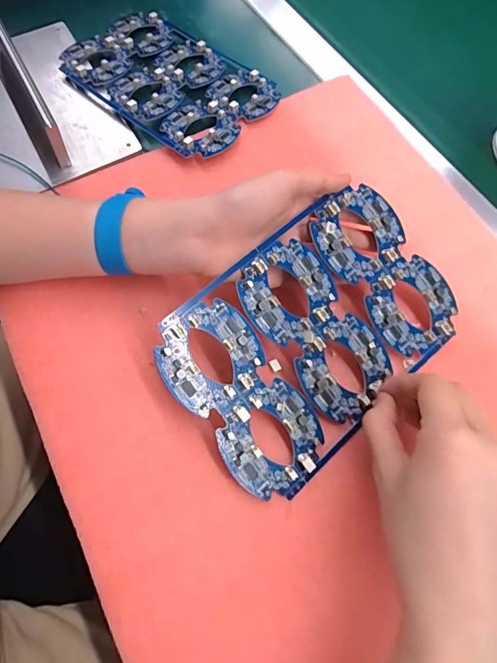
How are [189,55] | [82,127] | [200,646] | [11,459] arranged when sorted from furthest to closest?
[11,459] > [189,55] > [82,127] > [200,646]

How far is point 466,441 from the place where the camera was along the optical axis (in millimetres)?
228

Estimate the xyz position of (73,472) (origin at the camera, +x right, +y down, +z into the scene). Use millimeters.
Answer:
(-118, 90, 274)

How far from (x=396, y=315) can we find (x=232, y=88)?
0.263m

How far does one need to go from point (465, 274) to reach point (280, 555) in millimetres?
255

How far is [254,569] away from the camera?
0.901 ft

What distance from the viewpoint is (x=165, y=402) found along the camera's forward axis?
0.293 m

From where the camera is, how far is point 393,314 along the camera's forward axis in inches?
12.46

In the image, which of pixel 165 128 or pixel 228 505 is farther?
pixel 165 128

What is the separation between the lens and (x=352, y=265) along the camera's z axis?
0.306 m

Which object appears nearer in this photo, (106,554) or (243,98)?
(106,554)

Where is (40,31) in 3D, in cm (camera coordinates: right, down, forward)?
(-22.2, -32.2, 36.9)

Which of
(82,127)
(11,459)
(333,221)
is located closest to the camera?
(333,221)

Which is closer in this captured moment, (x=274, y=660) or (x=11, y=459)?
(x=274, y=660)

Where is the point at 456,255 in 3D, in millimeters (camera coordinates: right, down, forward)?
(169, -69, 369)

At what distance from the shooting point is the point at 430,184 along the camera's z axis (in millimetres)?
377

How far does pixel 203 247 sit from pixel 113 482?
16.4cm

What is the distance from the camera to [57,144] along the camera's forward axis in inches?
11.94

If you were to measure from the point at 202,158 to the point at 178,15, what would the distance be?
0.218 m

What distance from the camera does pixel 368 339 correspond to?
31.0cm

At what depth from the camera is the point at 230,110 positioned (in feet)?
1.190

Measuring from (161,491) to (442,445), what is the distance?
16.6cm

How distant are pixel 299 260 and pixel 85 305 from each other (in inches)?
6.41
